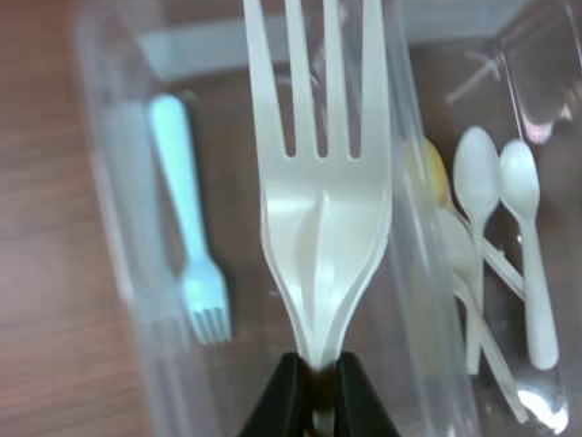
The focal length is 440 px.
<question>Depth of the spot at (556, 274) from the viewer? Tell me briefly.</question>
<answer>The estimated depth of the spot at (556, 274) from the camera is 12.1 in.</answer>
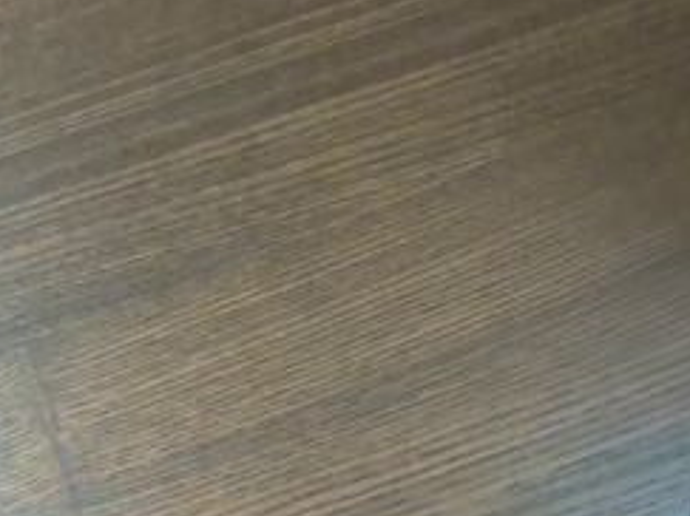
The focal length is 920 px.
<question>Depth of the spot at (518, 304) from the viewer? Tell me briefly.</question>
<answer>The estimated depth of the spot at (518, 304) from the camera is 12.1 in.</answer>
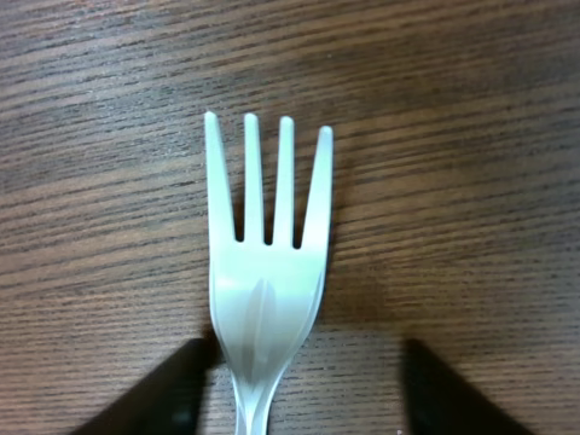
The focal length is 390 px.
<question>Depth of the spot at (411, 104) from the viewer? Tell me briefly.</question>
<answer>The estimated depth of the spot at (411, 104) from the camera is 3.2 in.</answer>
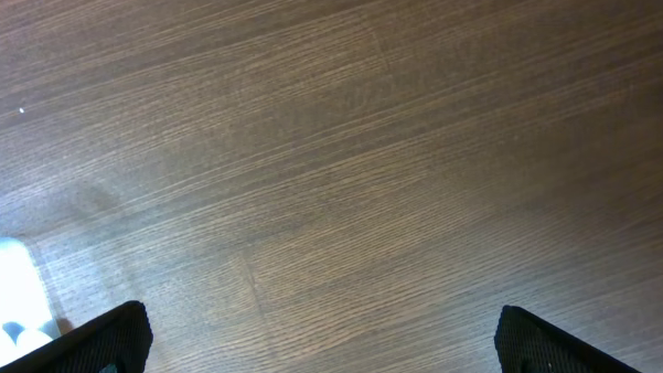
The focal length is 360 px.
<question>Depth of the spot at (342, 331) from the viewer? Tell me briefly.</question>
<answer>The estimated depth of the spot at (342, 331) from the camera is 11.6 in.</answer>
